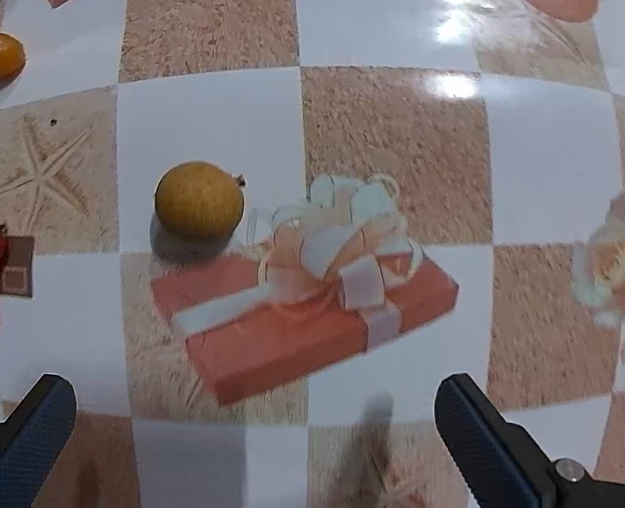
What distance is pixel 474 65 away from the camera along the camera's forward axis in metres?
0.14

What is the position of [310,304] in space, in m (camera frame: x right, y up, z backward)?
(-0.001, -0.017, -0.143)

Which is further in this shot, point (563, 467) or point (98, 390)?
point (98, 390)

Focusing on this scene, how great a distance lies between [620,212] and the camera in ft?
0.47

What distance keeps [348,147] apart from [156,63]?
2.96 inches

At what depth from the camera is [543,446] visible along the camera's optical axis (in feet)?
0.48

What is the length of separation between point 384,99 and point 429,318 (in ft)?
0.25

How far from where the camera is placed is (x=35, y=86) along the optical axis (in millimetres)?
137

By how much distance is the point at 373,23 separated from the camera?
0.456 feet

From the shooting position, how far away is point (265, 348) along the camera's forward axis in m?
0.14

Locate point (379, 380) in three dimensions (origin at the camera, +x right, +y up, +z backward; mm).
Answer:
(24, -43, -144)

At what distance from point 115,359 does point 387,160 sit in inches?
4.71

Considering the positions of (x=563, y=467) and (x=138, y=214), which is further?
(x=138, y=214)

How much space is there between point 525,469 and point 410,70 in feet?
0.42

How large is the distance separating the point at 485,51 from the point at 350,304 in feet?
0.35

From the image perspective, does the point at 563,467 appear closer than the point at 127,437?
Yes

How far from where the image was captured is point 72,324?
141mm

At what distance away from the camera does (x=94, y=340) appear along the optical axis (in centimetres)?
14.2

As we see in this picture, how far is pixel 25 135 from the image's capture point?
0.14 meters

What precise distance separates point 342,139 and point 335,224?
0.03 metres

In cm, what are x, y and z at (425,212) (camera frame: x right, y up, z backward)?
(3.8, 1.4, -14.2)
